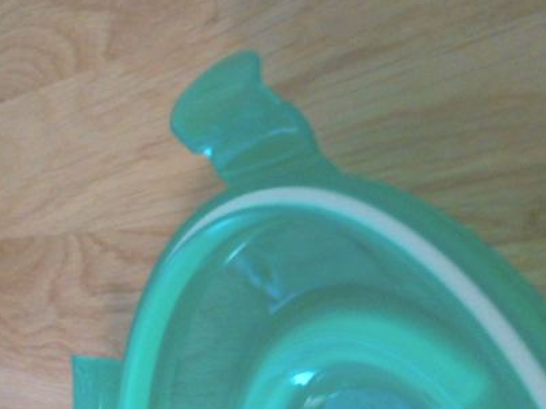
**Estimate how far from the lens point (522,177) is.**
14.8 cm

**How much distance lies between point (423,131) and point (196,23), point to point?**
7.9 cm

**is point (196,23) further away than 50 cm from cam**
Nope

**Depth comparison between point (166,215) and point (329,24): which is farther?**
Point (166,215)

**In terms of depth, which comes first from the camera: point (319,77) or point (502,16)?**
Point (502,16)

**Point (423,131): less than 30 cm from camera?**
Yep

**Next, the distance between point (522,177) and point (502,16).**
2.9 cm

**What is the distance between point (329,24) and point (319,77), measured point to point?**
1.1 cm

